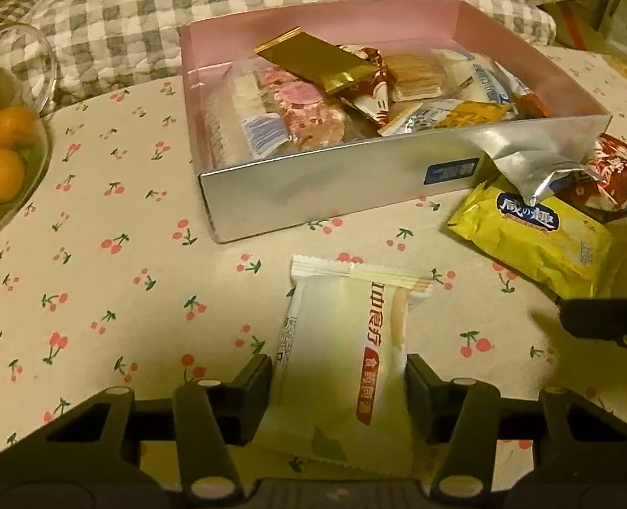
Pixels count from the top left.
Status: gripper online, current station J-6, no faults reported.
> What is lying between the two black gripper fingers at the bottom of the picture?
a wrapped snack packet
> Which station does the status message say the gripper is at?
J-6
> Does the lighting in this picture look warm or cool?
warm and yellowish
> Quick one: depth of point 403,104, in millimetres? Digits only.
265
> What is the distance between the camera and the white snack packet at 345,364, in millimetres? Digits only.
145
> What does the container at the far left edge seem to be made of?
clear glass or plastic
